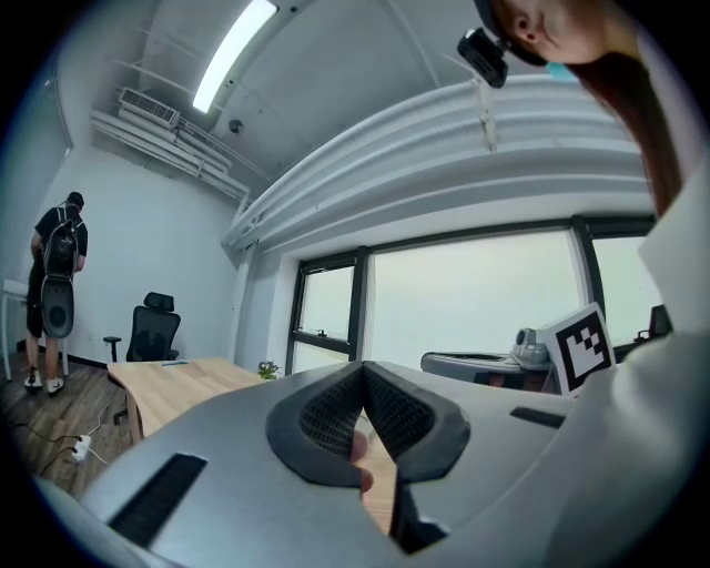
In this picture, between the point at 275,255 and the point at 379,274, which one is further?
the point at 275,255

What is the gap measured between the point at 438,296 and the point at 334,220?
3.462 ft

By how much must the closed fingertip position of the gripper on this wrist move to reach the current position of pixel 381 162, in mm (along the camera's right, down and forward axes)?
(128, -732, 712)

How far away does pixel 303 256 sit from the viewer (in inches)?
73.10

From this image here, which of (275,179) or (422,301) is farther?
(275,179)

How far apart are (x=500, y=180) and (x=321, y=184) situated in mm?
1145

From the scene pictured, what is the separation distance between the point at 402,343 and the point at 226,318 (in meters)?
2.46

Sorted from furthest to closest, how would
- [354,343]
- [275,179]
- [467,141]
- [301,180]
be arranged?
[275,179], [354,343], [301,180], [467,141]

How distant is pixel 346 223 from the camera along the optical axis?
132.2cm

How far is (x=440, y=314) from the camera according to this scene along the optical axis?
110.3 centimetres

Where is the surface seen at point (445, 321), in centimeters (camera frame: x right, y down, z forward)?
(61.8, 27.0, 107.7)

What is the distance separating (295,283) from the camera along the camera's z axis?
6.323 ft

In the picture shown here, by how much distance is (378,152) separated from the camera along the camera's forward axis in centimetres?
79.9

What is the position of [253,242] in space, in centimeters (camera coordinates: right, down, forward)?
(-133.2, -52.0, 192.9)

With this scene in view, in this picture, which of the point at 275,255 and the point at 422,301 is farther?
the point at 275,255

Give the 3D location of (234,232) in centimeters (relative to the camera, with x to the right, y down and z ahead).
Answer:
(-149.4, -61.5, 173.8)

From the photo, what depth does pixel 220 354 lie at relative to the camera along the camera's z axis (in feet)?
6.38

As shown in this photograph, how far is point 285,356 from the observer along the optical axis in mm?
1728

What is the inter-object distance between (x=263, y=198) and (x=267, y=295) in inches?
42.67

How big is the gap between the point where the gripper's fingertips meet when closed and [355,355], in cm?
126.4

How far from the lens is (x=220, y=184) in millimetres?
1751

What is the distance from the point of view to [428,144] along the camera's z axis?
26.40 inches

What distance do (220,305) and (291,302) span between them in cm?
125.9

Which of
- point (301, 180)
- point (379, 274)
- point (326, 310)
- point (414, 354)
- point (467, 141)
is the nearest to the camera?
point (467, 141)

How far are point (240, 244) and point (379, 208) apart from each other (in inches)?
79.97

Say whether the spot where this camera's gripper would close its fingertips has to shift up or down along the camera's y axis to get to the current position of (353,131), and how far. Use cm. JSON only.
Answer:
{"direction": "up", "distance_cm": 81.2}

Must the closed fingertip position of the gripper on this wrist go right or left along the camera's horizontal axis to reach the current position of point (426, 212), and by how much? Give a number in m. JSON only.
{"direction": "right", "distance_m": 0.421}
